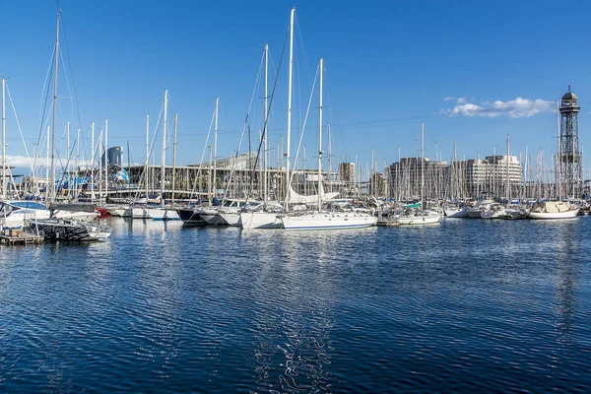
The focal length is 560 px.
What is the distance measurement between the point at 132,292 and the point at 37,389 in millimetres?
13567

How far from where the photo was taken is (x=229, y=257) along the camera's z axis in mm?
43781

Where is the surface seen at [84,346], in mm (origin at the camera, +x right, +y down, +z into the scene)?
(-7471, 5277, 19641)

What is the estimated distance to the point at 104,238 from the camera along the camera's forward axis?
54.9 meters

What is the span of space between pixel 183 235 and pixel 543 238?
138 ft

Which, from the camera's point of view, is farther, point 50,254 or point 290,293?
point 50,254

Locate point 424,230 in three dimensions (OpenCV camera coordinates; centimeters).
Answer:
(1757, 465, 7594)

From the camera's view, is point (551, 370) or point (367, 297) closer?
point (551, 370)

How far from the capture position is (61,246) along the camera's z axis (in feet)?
160

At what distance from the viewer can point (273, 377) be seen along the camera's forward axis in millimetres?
16812

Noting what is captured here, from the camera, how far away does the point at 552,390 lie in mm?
15820

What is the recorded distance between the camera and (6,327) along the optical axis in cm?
2177

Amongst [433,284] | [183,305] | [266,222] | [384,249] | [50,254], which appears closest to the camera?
[183,305]

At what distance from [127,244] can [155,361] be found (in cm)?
3683

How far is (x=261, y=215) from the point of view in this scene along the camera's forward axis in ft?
226

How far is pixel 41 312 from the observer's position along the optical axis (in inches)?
954

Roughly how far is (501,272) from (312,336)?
2145cm

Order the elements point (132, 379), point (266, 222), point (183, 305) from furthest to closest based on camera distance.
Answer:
point (266, 222) > point (183, 305) > point (132, 379)

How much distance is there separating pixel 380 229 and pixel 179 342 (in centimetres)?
5724

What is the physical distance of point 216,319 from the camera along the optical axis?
23.4 meters

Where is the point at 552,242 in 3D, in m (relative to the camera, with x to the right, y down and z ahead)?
(27.86, 4.97, 60.31)

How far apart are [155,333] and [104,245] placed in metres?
32.1

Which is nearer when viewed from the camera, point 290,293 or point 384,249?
point 290,293
